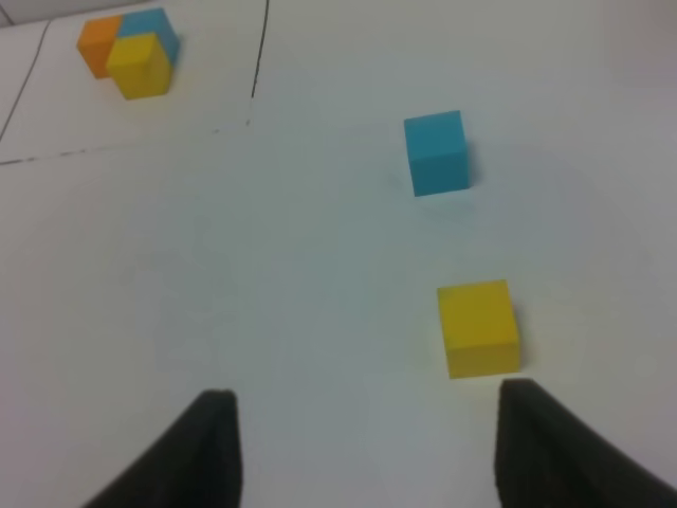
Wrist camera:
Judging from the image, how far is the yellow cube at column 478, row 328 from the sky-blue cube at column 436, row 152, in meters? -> 0.134 m.
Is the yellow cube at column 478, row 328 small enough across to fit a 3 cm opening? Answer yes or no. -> No.
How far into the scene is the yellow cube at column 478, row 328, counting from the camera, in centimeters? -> 35.5 cm.
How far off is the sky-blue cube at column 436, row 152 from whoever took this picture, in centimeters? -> 43.1 cm.
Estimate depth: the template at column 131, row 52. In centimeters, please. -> 55.4 cm.
